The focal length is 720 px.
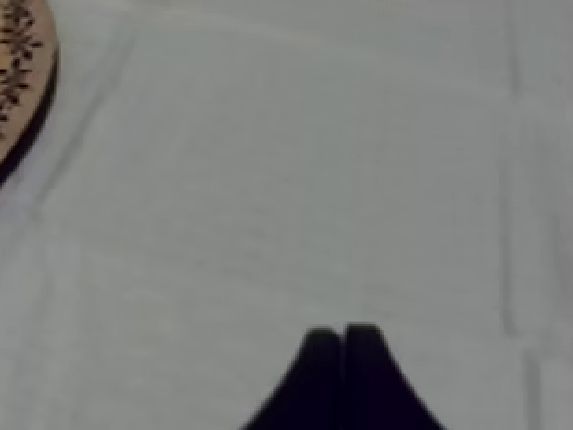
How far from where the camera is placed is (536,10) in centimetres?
49.8

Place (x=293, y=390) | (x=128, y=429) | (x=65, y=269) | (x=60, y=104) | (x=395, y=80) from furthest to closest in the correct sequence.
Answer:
(x=395, y=80), (x=60, y=104), (x=65, y=269), (x=128, y=429), (x=293, y=390)

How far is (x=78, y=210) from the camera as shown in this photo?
322mm

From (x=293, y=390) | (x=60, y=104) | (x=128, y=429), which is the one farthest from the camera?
(x=60, y=104)

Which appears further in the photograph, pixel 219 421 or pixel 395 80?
pixel 395 80

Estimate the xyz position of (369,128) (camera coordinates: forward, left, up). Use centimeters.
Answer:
(38.6, -4.5, 4.7)

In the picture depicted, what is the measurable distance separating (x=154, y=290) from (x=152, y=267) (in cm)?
1.1

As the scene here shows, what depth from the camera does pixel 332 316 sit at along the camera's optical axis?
30.7 cm

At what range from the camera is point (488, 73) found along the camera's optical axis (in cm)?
43.6

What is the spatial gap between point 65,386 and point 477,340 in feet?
0.587

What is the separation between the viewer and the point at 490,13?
0.483 m

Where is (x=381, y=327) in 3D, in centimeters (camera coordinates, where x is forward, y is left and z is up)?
(30.9, -4.1, -4.9)

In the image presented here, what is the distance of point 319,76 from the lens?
407 millimetres

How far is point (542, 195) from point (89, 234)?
0.774 feet

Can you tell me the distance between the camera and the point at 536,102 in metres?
0.426

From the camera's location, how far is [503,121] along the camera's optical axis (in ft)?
1.340

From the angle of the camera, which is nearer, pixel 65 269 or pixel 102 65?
pixel 65 269

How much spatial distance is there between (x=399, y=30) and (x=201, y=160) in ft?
0.573

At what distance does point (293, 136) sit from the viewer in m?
0.373

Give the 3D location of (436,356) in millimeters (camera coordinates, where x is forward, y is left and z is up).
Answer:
(305, -64, -62)

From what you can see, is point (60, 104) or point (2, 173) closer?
point (2, 173)

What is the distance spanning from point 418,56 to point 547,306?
18.4 cm

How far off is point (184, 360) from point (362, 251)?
10.1cm
